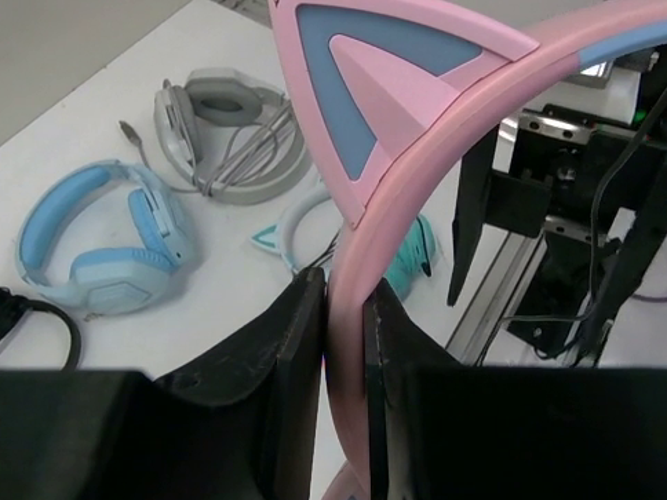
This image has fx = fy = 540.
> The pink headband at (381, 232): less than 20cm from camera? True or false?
true
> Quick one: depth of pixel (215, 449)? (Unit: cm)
around 5.3cm
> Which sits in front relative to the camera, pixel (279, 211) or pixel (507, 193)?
pixel (507, 193)
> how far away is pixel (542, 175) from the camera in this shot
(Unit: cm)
around 34.3cm
